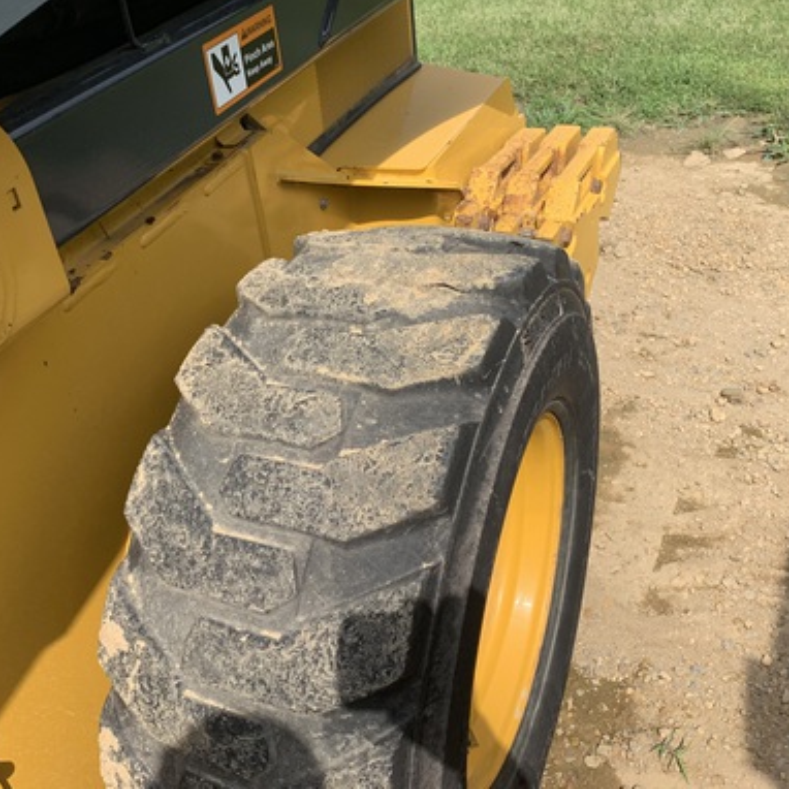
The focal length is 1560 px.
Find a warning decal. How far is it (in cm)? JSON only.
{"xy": [242, 58], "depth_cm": 122.9}
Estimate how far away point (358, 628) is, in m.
1.00
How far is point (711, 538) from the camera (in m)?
1.70
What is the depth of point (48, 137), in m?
1.04
